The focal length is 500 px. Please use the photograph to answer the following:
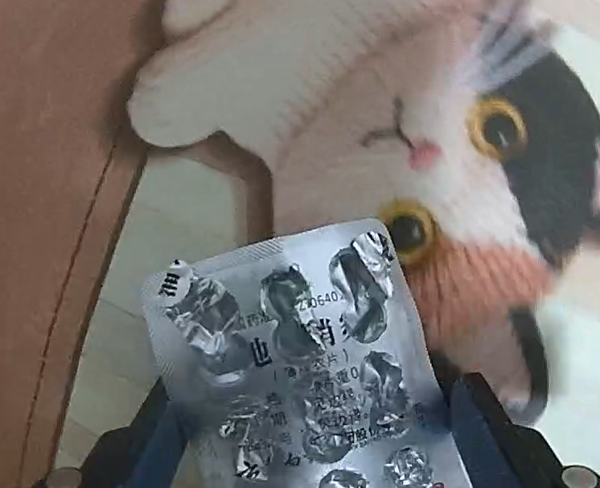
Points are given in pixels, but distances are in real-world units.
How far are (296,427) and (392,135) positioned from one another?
0.076 metres

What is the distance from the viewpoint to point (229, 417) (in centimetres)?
10.9

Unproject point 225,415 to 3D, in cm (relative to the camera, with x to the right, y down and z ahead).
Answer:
(-1.7, 3.9, 10.9)

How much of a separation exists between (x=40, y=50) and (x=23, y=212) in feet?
0.199

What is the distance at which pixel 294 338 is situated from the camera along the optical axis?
0.112 m

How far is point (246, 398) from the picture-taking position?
11.0 centimetres

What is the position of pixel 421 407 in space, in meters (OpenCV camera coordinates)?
(0.029, 0.040, 0.113)

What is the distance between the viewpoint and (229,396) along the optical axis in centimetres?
10.9

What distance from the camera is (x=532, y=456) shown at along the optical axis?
0.250ft

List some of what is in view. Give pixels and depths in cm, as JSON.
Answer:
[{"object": "blister pack", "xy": [315, 472], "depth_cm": 11.1}]

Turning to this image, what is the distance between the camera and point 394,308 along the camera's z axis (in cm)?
11.5

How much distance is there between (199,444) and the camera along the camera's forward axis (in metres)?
0.108

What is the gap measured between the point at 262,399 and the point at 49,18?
0.506ft

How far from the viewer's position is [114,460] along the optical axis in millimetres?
76
